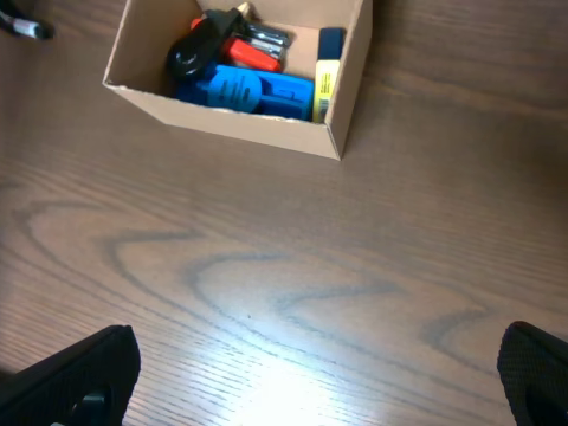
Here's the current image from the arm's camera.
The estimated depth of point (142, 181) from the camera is 41.5 cm.
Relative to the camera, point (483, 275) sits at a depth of 32.9 cm.
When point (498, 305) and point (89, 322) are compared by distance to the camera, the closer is point (498, 305).
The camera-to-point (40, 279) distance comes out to 42.8 cm.
